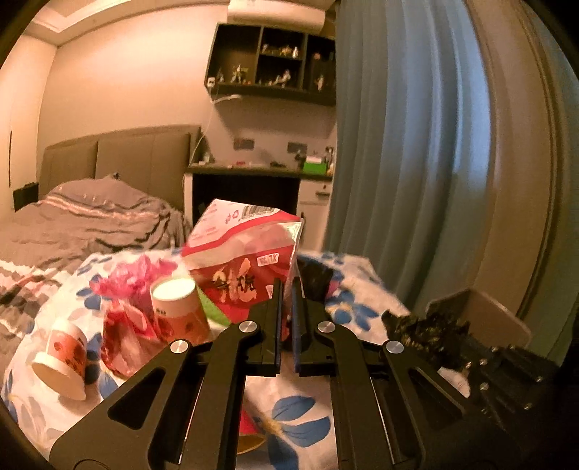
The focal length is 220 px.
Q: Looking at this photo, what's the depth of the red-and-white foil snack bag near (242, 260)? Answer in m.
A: 0.15 meters
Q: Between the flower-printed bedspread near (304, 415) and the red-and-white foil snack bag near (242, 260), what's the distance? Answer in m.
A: 0.17 meters
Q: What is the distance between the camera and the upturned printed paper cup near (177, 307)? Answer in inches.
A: 7 inches
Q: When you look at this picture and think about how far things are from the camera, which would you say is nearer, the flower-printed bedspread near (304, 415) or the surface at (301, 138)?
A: the flower-printed bedspread near (304, 415)
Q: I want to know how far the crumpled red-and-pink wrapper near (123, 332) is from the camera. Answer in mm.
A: 150 millimeters
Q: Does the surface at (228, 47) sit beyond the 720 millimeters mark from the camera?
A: yep
